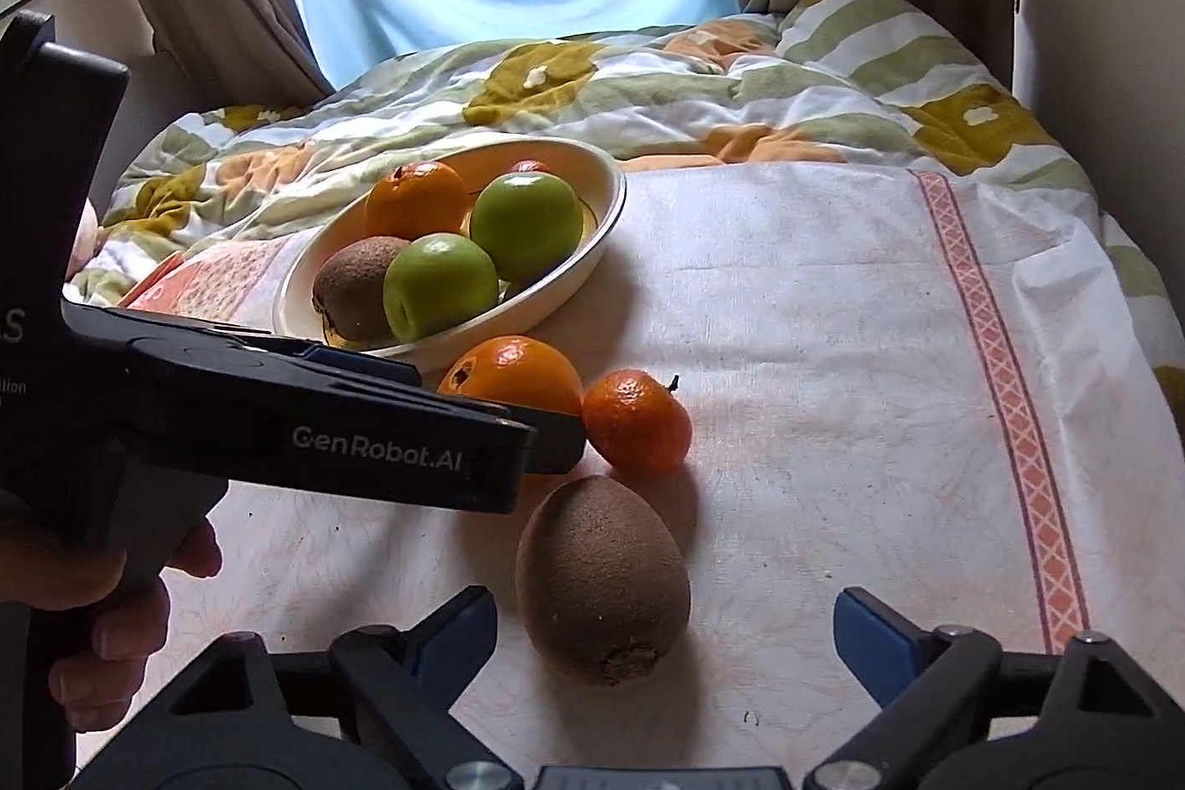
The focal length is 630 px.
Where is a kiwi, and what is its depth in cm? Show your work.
Pixel: (601, 577)
Edges: (519, 610), (680, 553)
Size in pixels = √((680 − 519)² + (610 − 553)²) = 171 px
True size ≈ 4.9 cm
Depth = focal length × true size / size in pixels = 630 × 4.9 / 171 = 18.1 cm
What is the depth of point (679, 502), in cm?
22.1
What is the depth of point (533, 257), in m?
0.274
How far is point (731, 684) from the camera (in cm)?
17.8
